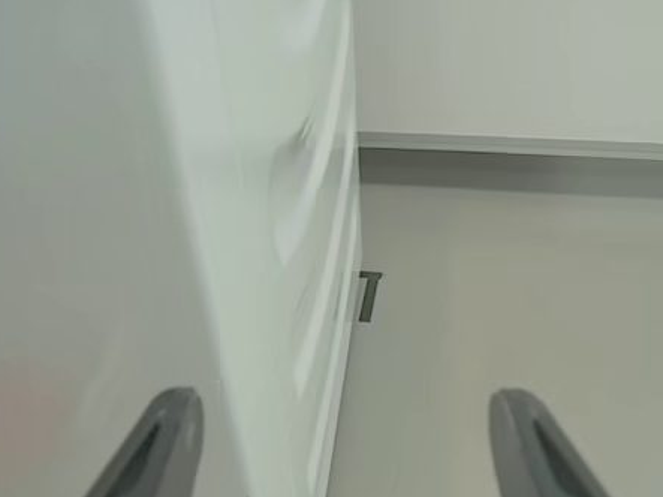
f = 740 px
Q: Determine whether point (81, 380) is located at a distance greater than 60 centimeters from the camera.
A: no
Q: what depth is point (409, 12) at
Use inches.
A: It's 30.0 inches away.
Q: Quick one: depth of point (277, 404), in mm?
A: That's 346 millimeters.
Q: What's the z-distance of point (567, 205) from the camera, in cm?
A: Approximately 86.1 centimeters.
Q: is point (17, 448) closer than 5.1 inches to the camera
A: no
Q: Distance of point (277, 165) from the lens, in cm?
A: Estimated at 33.6 centimeters.
